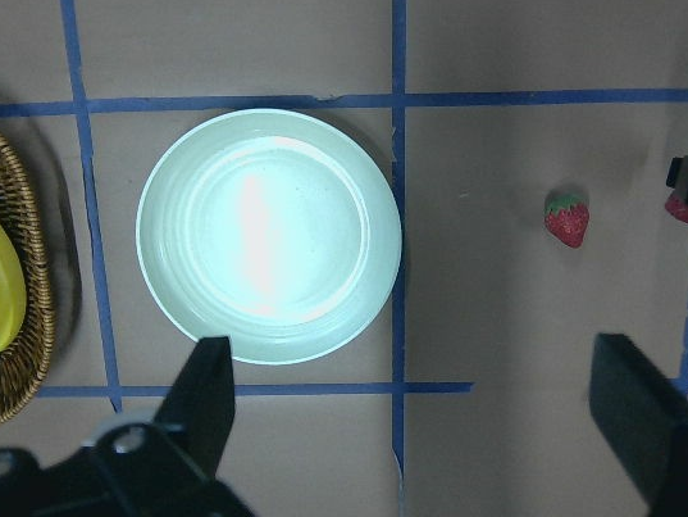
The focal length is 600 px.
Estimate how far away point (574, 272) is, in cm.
48.0
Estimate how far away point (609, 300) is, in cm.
48.6
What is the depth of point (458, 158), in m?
0.458
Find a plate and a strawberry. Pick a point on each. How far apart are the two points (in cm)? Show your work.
Plate: at (268, 225), depth ≈ 46.4 cm
Strawberry: at (566, 212), depth ≈ 43.9 cm
Gap across the image ≈ 22.3 cm
Depth gap = 46.4 - 43.9 = 2.5 cm
Straight-line distance = √(gap across the image² + depth gap²) = √(22.3² + 2.5²) = 22.4 cm
